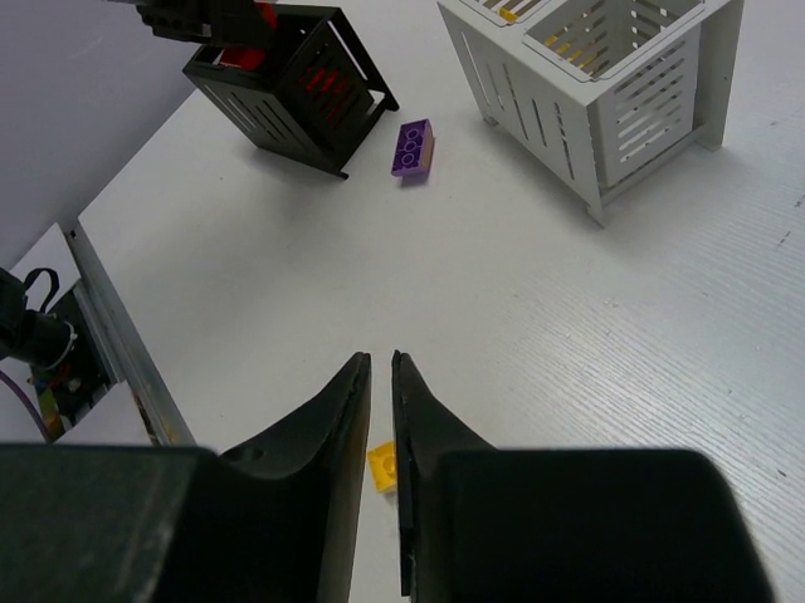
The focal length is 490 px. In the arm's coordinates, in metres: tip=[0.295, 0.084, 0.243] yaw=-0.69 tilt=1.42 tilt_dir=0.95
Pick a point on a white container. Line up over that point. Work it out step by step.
White container: pixel (605, 87)
Where the gripper would land: (533, 488)
Offset right in the picture: about 0.094 m
Offset up in the picture: about 0.194 m
Picture right, in the arm's axes = (cos(yaw), sin(yaw)) = (cos(-0.69), sin(-0.69)) = (0.771, -0.637)
Picture up, in the arm's axes = (-sin(yaw), cos(yaw)) = (0.637, 0.771)
Move = offset right * picture right + offset up * picture up = 0.094 * (0.771, -0.637) + 0.194 * (0.637, 0.771) = (0.196, 0.090) m
Goal = tip + move = (0.295, 0.084) + (0.196, 0.090) = (0.491, 0.174) m
Distance to move = sqrt(0.196^2 + 0.090^2) = 0.216 m
Lined up before moving (within 0.02 m)? 0.216 >= 0.02, so no
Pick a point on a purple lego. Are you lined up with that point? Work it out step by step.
Purple lego: pixel (415, 141)
Where the gripper would land: (533, 488)
Offset right in the picture: about -0.071 m
Offset up in the picture: about 0.334 m
Picture right, in the arm's axes = (cos(yaw), sin(yaw)) = (cos(-0.69), sin(-0.69)) = (0.771, -0.637)
Picture up, in the arm's axes = (-sin(yaw), cos(yaw)) = (0.637, 0.771)
Move = offset right * picture right + offset up * picture up = -0.071 * (0.771, -0.637) + 0.334 * (0.637, 0.771) = (0.158, 0.303) m
Goal = tip + move = (0.295, 0.084) + (0.158, 0.303) = (0.453, 0.387) m
Distance to move = sqrt(0.158^2 + 0.303^2) = 0.342 m
Lined up (within 0.02 m)? 0.342 >= 0.02, so no
